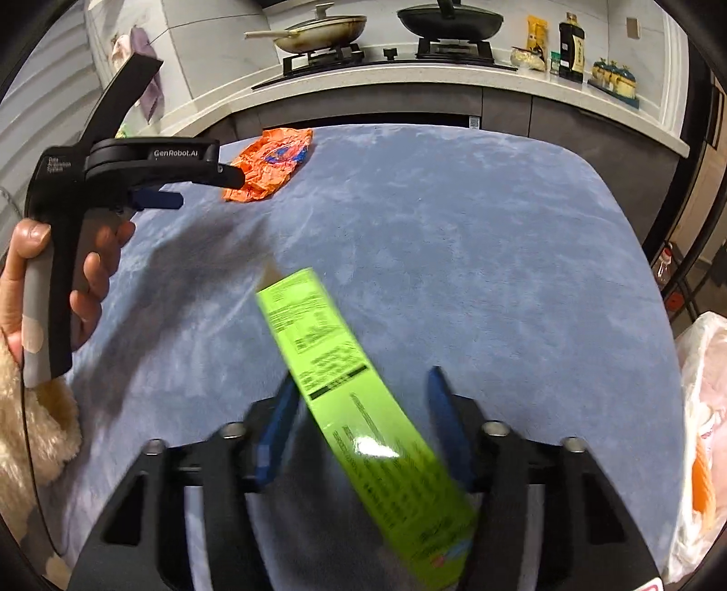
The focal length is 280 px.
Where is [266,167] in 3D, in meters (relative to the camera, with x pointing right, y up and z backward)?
(-0.107, 0.150, -0.266)

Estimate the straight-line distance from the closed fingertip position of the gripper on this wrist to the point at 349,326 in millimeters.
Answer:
40

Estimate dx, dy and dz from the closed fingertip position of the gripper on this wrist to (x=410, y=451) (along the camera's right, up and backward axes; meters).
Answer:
(0.015, -0.016, 0.038)

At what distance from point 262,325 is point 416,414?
4.12 inches

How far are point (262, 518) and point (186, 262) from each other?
21.8 cm

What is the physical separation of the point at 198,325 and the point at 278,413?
0.410ft

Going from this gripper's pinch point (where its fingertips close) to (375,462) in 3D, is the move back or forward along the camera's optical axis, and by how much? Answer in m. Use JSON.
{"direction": "back", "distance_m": 0.040}

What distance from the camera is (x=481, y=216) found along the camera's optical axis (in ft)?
0.660

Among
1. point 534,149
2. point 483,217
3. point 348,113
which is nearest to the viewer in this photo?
point 483,217

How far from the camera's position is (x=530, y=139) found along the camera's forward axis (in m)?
0.294

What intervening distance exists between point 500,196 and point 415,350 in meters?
0.166

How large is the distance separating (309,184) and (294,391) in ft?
0.727

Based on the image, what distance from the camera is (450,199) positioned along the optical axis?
21.7cm

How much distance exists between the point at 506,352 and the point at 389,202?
0.500 ft

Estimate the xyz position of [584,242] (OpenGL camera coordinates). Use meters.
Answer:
(0.176, 0.050, -0.173)

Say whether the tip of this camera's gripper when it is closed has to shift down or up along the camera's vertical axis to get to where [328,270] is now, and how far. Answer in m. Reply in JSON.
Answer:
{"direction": "up", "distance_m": 0.060}

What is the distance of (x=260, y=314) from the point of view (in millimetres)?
171

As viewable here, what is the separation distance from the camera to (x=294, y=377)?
11.4 cm

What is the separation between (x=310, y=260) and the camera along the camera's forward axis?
7.66 inches

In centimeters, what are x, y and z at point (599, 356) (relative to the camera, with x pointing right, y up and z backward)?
(13.8, -3.0, -12.2)

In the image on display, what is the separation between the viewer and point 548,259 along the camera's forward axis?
167 mm

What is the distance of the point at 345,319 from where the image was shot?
16.2 centimetres

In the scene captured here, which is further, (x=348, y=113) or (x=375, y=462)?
(x=348, y=113)

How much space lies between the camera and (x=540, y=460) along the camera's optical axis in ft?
0.210

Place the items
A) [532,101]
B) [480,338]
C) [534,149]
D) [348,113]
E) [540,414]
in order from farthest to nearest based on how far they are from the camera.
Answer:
1. [348,113]
2. [532,101]
3. [534,149]
4. [480,338]
5. [540,414]

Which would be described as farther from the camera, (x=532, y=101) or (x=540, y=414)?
(x=532, y=101)

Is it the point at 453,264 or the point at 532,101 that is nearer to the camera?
the point at 453,264
